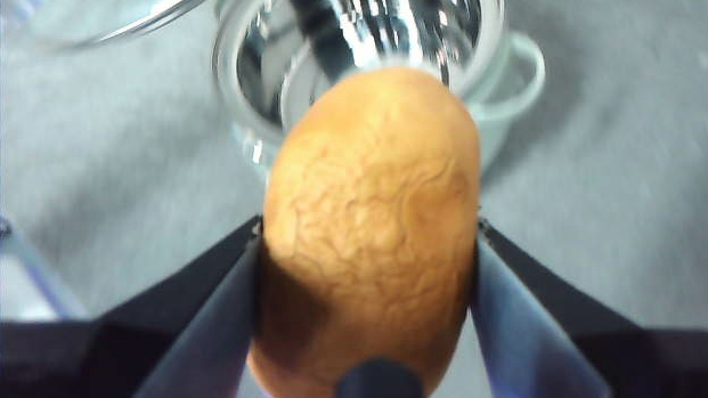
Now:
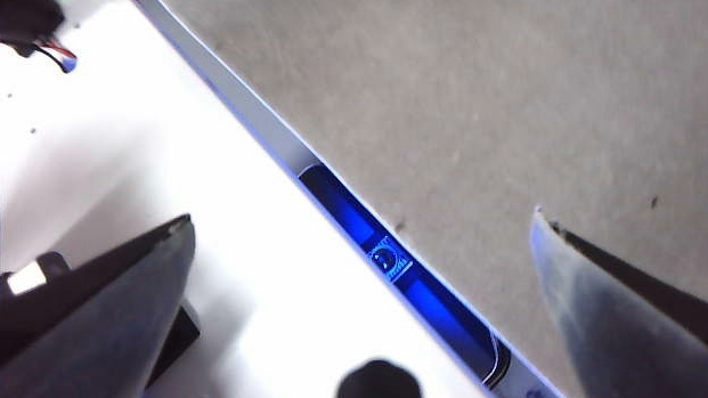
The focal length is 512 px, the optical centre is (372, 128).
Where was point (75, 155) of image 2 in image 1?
out of view
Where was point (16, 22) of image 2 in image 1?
out of view
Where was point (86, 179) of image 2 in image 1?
out of view
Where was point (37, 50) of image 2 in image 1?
out of view
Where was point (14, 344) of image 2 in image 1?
on the gripper
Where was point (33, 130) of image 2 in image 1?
out of view
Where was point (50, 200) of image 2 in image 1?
out of view
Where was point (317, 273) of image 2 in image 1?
out of view
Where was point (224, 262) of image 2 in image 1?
out of view
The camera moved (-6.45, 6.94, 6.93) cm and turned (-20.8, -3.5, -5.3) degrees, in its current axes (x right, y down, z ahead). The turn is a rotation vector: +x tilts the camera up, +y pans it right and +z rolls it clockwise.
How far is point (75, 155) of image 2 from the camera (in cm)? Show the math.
Same point in image 1: out of view, so can't triangulate
Depth ≈ 44.3 cm
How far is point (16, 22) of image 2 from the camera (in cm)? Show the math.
Same point in image 1: out of view, so can't triangulate
Depth ≈ 43.8 cm
